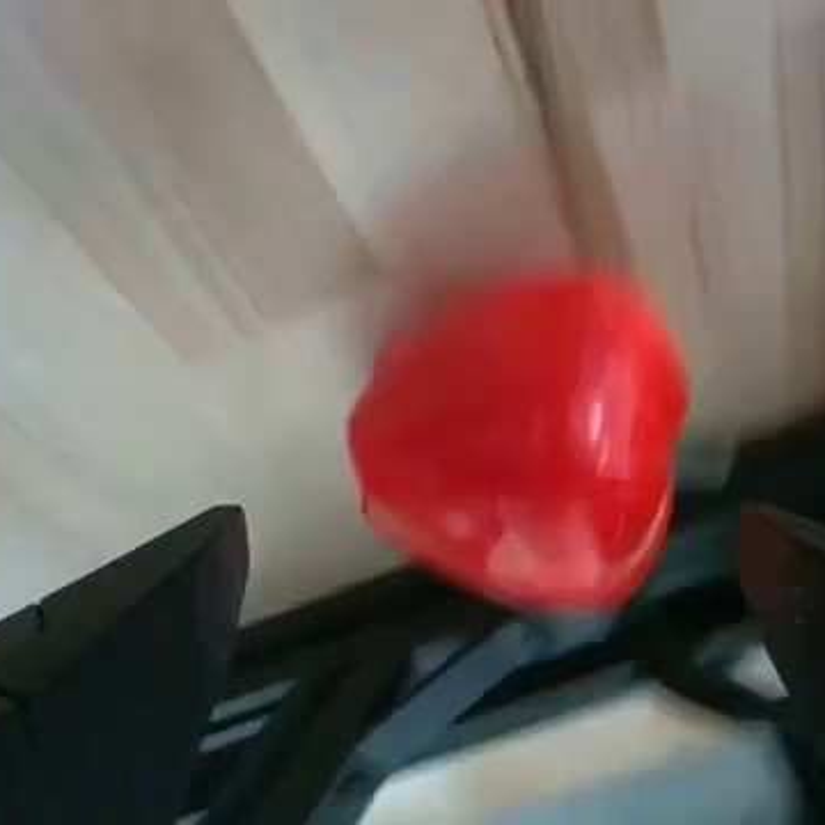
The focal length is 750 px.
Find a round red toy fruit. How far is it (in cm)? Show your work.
Location: (521, 409)
Opposite edges: (357, 403), (673, 458)
Span in the image = sqrt((673 - 357)^2 + (458 - 403)^2) = 321 px
True span: about 6.0 cm
Depth = focal length * true span / span in the image = 750 * 6.0 / 321 = 14.0 cm
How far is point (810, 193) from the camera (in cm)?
14.0
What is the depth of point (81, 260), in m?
0.127
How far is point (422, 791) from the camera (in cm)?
28.0
